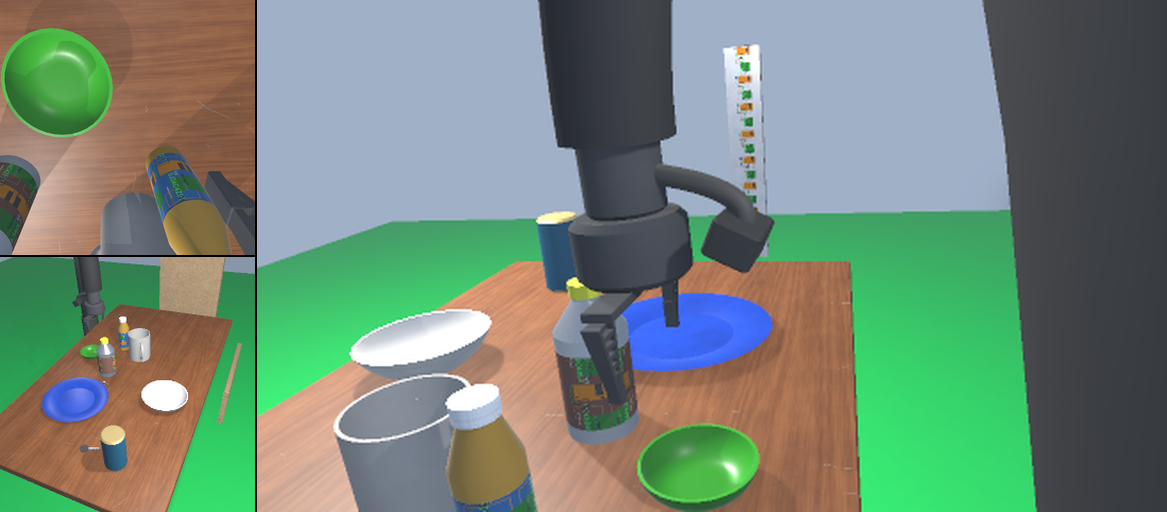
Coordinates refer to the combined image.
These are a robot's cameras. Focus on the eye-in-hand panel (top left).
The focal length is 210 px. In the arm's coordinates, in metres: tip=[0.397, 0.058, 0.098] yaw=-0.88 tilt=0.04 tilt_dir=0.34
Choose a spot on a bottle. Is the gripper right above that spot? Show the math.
Bottle: pixel (185, 206)
Going straight down, the gripper lands at: (97, 102)
Error right in the image ~ 0.069 m
Error up in the image ~ -0.062 m
Image right, in the arm's axes = (cos(yaw), sin(yaw)) = (cos(-0.88), sin(-0.88)) = (0.637, -0.771)
Image up, in the arm's axes = (-sin(yaw), cos(yaw)) = (0.771, 0.637)
Move = error right * image right + error up * image up = 0.069 * (0.637, -0.771) + (-0.062) * (0.771, 0.637) = (-0.004, -0.093) m
Target = tip + move = (0.397, 0.058) + (-0.004, -0.093) = (0.393, -0.035) m
Length of the move = sqrt((-0.004)**2 + (-0.093)**2) = 0.093 m
Lined up (within 0.02 m)? 0.093 >= 0.02, so no
